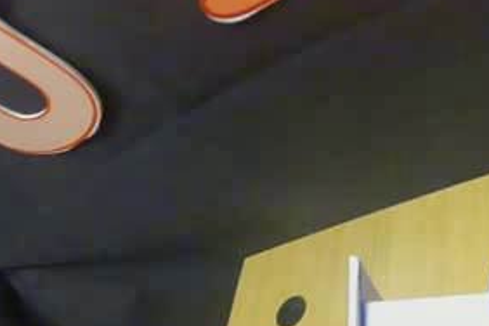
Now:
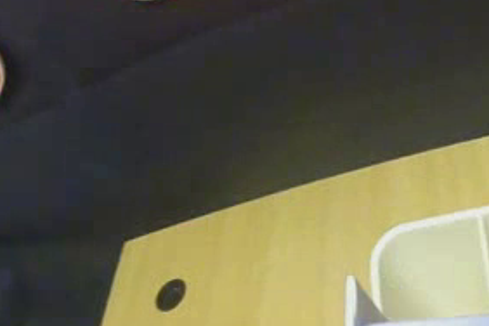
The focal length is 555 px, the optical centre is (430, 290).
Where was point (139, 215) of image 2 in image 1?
[256, 232]
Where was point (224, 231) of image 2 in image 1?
[342, 246]
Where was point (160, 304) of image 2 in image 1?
[281, 321]
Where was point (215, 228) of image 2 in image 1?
[333, 242]
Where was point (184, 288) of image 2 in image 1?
[304, 305]
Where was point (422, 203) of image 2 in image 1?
out of view
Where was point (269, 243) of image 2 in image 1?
[392, 258]
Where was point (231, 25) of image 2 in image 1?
[327, 41]
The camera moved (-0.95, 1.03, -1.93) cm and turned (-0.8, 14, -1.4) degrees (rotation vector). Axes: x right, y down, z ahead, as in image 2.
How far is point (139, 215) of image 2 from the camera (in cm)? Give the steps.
Same point in image 1: (256, 232)
Lens distortion: too large to triangulate
Depth: about 73.1 cm
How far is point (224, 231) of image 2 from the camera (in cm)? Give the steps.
Same point in image 1: (342, 246)
Lens distortion: too large to triangulate
Depth: about 74.9 cm
